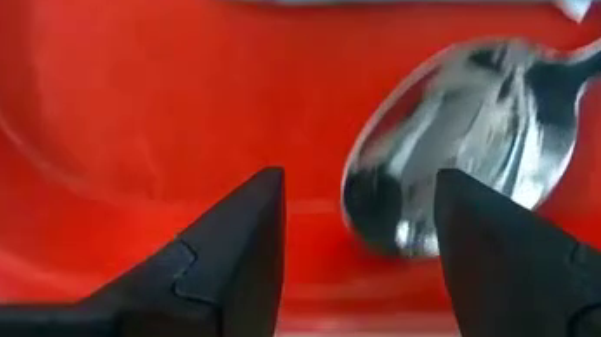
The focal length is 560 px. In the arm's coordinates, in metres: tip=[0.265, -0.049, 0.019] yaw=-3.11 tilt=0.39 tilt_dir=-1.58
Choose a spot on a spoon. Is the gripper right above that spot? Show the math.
Spoon: pixel (476, 115)
Going straight down, the gripper lands at: (363, 192)
Gap right in the image ≈ 0.025 m
Gap up in the image ≈ 0.016 m
Image right, in the arm's axes = (cos(yaw), sin(yaw)) = (cos(-3.11), sin(-3.11)) = (-1.000, -0.032)
Image up, in the arm's axes = (-sin(yaw), cos(yaw)) = (0.032, -1.000)
Move = gap right · image right + gap up · image up = 0.025 · (-1.000, -0.032) + 0.016 · (0.032, -1.000) = (-0.024, -0.017) m
Goal = tip + move = (0.265, -0.049) + (-0.024, -0.017) = (0.241, -0.066) m
Distance to move = √((-0.024)² + (-0.017)²) = 0.029 m
Lined up (within 0.02 m)? 0.029 ≥ 0.02, so no
